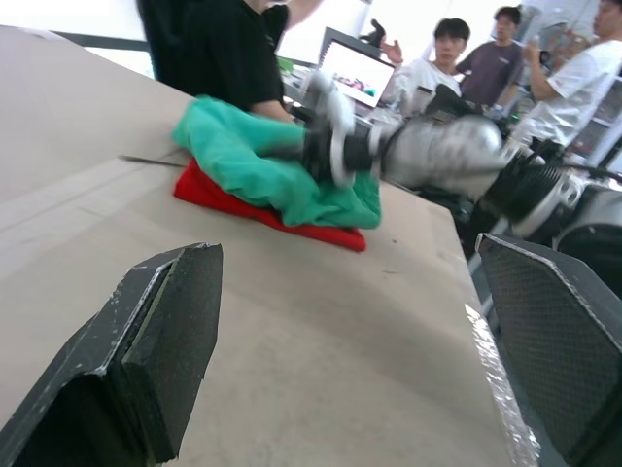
Of the shorts at x=254, y=159 and point x=456, y=382, which sits deeper in the scene?
shorts at x=254, y=159
Give me the direct distance from point x=42, y=211 to the shorts at x=254, y=159. Give it in m. Leave out the unit.
0.176
Of point x=245, y=302 and the t-shirt at x=254, y=208, which sits deeper in the scene?
t-shirt at x=254, y=208
Point x=325, y=330 — depth (m)? Leave out the unit.
0.277
Which one is more distant from the lens: point x=42, y=211 or point x=375, y=409?
point x=42, y=211
Say which is more distant from the camera: point x=125, y=179 or point x=450, y=442.
point x=125, y=179
